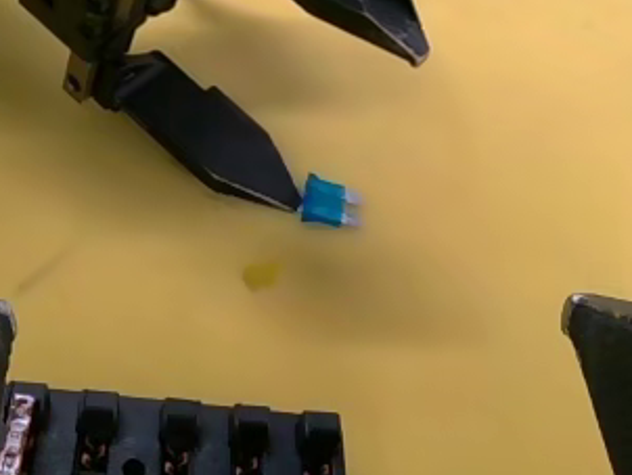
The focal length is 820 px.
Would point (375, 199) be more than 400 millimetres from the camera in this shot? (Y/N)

N

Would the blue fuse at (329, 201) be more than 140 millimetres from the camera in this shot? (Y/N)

Y

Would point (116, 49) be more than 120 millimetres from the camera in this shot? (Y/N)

Y

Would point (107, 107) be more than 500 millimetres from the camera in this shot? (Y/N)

N

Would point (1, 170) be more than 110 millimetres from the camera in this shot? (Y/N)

Y

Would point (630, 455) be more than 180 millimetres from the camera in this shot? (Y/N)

N

